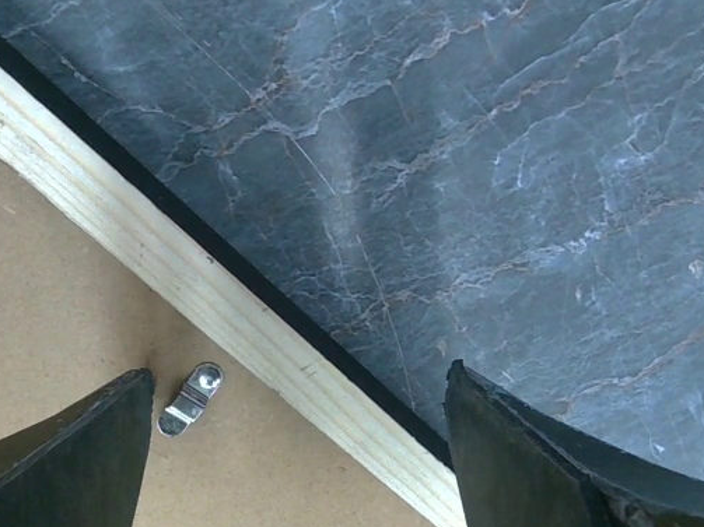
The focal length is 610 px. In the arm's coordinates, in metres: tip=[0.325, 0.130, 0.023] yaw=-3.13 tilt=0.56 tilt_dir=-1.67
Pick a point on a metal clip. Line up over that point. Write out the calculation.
Metal clip: pixel (205, 379)
Going straight down, the gripper lands at: (294, 364)
Offset right in the picture ≈ -0.024 m
Offset up in the picture ≈ -0.005 m
Picture right, in the arm's axes = (cos(yaw), sin(yaw)) = (cos(-3.13), sin(-3.13)) = (-1.000, -0.012)
Picture up, in the arm's axes = (-sin(yaw), cos(yaw)) = (0.012, -1.000)
Move = offset right × picture right + offset up × picture up = -0.024 × (-1.000, -0.012) + (-0.005) × (0.012, -1.000) = (0.024, 0.005) m
New position = tip + move = (0.325, 0.130) + (0.024, 0.005) = (0.349, 0.135) m
Length of the move = √(0.024² + 0.005²) = 0.025 m
Already lined up (within 0.02 m)? 0.025 ≥ 0.02, so no
